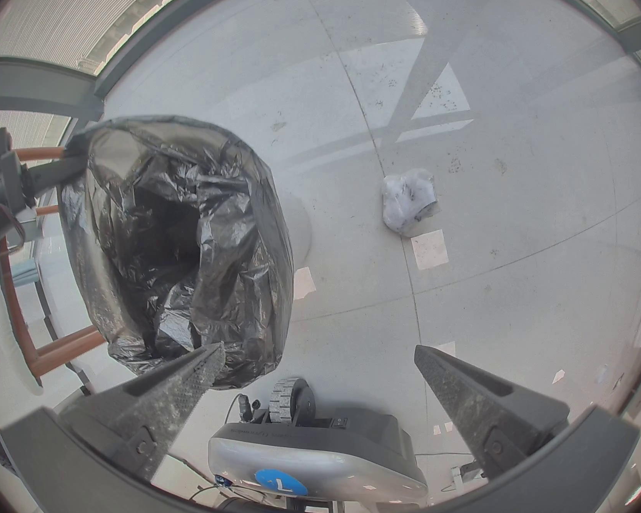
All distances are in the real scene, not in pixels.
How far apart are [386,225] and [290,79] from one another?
13.87 inches

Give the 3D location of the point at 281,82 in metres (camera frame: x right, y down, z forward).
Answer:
(-0.080, -0.353, 0.323)

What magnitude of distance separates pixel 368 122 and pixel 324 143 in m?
0.091

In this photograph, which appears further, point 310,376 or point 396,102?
point 310,376

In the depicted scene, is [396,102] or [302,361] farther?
[302,361]

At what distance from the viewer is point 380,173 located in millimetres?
343

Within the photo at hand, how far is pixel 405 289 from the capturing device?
0.385 meters

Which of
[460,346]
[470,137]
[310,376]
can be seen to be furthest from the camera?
[310,376]

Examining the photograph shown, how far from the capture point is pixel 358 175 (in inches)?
13.76

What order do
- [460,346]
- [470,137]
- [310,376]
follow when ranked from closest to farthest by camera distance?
[470,137] < [460,346] < [310,376]

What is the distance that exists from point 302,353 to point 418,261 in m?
0.335

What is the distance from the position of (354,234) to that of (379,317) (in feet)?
0.599

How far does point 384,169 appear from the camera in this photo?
339mm

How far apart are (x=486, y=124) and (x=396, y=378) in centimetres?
60.1

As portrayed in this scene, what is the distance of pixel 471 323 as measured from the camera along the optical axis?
37.6 cm

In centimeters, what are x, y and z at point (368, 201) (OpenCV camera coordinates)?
(8.8, -10.2, 35.8)

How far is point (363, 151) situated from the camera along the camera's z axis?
1.105 ft

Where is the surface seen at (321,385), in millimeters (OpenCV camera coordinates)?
(1, 334, 470)

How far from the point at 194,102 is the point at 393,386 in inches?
33.66

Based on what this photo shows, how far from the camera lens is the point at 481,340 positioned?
1.245 ft

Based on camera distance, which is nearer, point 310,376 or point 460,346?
point 460,346

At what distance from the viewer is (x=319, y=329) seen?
0.435m

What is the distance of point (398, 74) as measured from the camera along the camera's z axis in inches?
11.22
